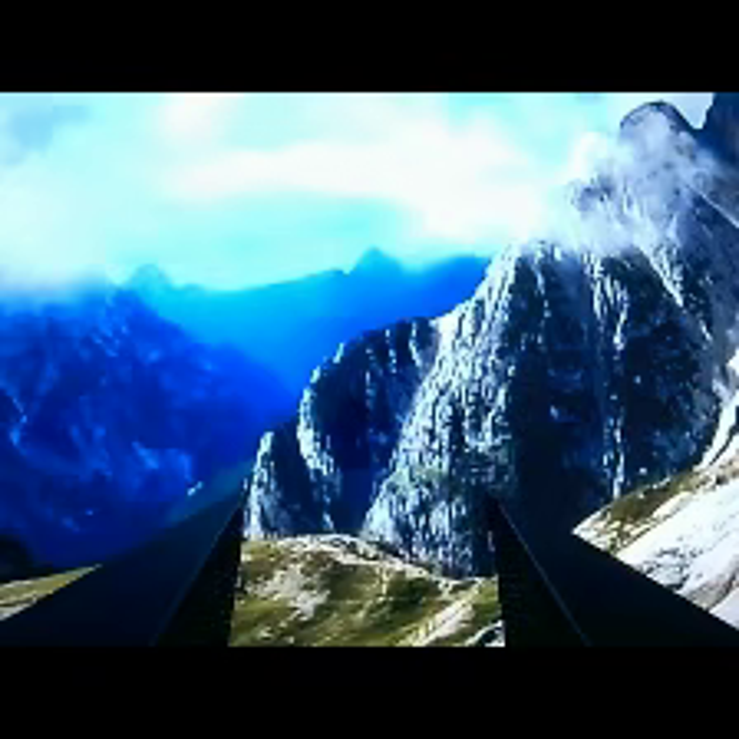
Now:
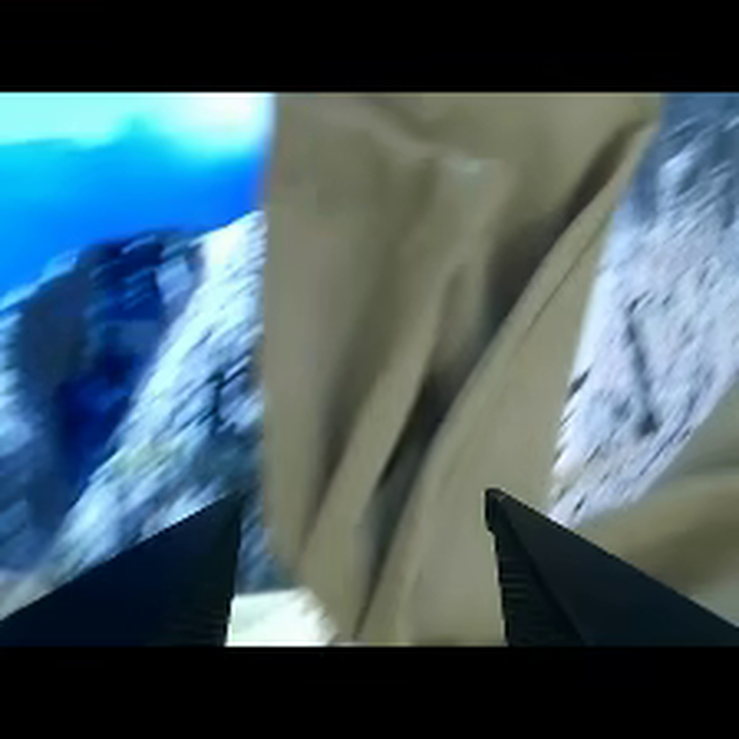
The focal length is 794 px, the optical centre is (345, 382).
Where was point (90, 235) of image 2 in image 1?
[364, 325]
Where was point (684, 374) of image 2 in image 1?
out of view
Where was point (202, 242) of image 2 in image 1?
[436, 324]
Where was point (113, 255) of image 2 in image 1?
[380, 337]
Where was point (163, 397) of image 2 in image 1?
[422, 432]
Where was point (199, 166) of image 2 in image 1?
[433, 268]
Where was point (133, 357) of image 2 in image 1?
[399, 406]
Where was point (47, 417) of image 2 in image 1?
[346, 451]
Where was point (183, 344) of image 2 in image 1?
[431, 395]
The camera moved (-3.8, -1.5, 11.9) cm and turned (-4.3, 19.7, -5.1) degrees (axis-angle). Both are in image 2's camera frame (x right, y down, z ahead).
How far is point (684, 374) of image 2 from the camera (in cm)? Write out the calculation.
Match in image 1: out of view, so can't triangulate
Estimated depth ≈ 36.0 cm
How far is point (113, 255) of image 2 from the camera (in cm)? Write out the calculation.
Match in image 1: (380, 337)
Lens distortion: small
Without the rotation = (380, 337) rotated by (4.3, -19.7, 5.1) degrees = (106, 264)
Shift in y = 264 − 255 = 9 px, too small to triangulate
Estimated depth ≈ 30.6 cm
